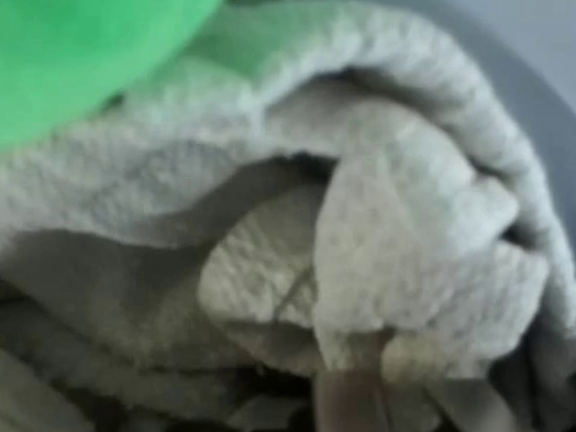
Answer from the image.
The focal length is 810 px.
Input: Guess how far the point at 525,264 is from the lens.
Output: 112 mm
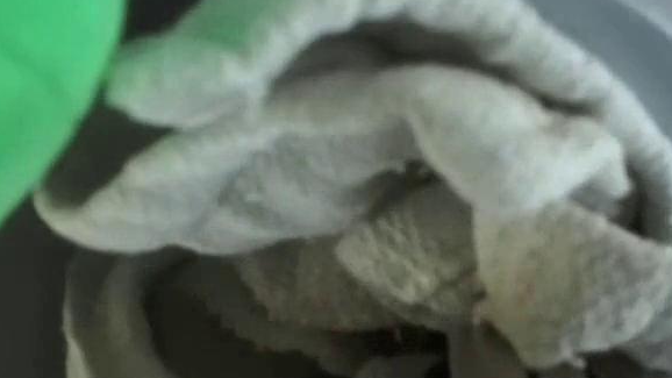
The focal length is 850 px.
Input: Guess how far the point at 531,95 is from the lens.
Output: 100 mm
